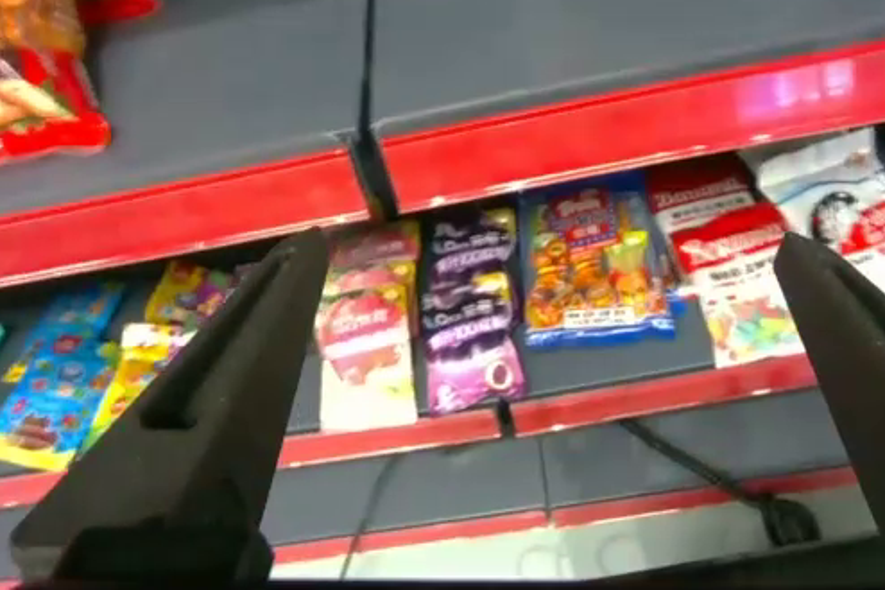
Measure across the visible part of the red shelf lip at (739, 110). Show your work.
True span: about 3.8 cm
Endpoints: (732, 70), (746, 144)
Span in pixels = sqrt((746 - 732)^2 + (144 - 70)^2) = 75 px
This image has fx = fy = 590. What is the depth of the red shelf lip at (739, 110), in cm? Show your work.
Distance = focal length * true span / span in pixels = 590 * 3.8 / 75 = 29.9 cm
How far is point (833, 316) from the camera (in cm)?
10.2
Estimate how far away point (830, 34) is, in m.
0.28
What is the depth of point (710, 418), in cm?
100.2
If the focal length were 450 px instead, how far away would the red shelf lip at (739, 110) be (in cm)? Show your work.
Distance = focal length * true span / span in pixels = 450 * 3.8 / 75 = 22.8 cm
